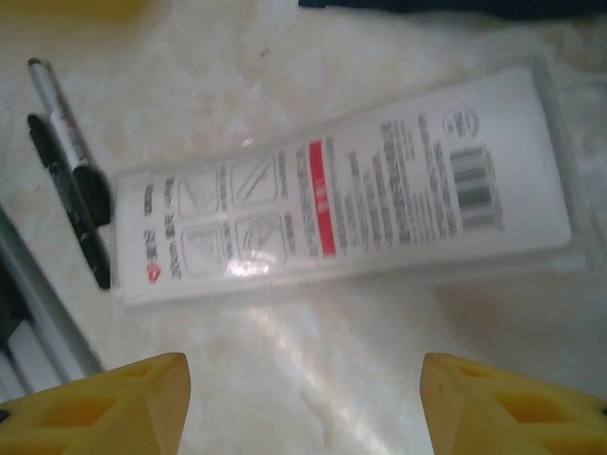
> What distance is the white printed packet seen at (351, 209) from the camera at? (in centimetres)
From the viewpoint of this photo, the white printed packet seen at (351, 209) is 16.7 cm away.
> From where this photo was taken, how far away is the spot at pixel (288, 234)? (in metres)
From the lens, the spot at pixel (288, 234) is about 0.176 m away.
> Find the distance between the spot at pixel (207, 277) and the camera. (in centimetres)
From the viewpoint of this photo, the spot at pixel (207, 277) is 19.4 cm away.
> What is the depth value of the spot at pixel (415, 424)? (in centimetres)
The estimated depth of the spot at pixel (415, 424) from the camera is 15.3 cm.
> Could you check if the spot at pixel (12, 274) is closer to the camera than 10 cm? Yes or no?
No
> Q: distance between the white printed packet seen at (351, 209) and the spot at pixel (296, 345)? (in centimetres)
The Euclidean distance from the white printed packet seen at (351, 209) to the spot at pixel (296, 345) measures 6.8 cm.
